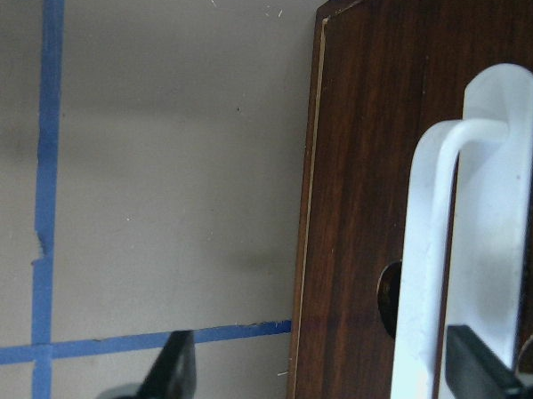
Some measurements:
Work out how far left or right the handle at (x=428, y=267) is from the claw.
Right by 3.6 cm
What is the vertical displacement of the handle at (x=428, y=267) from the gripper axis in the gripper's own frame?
Up by 3.3 cm
